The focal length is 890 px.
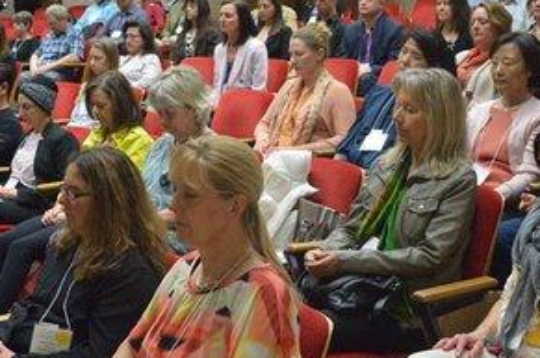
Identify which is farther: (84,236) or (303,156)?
(303,156)

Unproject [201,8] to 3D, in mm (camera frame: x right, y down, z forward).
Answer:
(-518, -1286, 6669)

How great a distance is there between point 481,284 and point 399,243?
0.26m

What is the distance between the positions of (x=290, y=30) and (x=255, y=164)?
4211mm

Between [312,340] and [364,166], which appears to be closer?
[312,340]

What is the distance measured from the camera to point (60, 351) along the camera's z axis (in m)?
2.07

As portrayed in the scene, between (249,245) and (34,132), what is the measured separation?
2.68 meters

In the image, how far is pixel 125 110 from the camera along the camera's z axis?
3.66 meters

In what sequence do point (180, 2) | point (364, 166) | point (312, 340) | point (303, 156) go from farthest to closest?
1. point (180, 2)
2. point (364, 166)
3. point (303, 156)
4. point (312, 340)

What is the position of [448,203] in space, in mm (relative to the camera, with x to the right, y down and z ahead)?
(485, 65, 2460)

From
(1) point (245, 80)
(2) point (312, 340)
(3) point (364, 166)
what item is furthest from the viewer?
(1) point (245, 80)

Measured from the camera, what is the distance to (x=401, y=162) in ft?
8.70

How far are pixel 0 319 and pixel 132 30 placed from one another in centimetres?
403

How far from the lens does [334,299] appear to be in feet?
7.99

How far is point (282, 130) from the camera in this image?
413 centimetres

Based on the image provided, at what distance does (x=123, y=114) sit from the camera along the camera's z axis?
366 cm

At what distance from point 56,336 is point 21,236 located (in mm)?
1530

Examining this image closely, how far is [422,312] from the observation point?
2.31m

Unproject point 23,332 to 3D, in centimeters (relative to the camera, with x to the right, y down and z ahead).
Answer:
(-61, 38, 220)

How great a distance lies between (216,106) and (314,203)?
79.7 inches

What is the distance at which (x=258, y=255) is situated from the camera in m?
1.77

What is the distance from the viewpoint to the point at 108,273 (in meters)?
2.06

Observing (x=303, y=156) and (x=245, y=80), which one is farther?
(x=245, y=80)
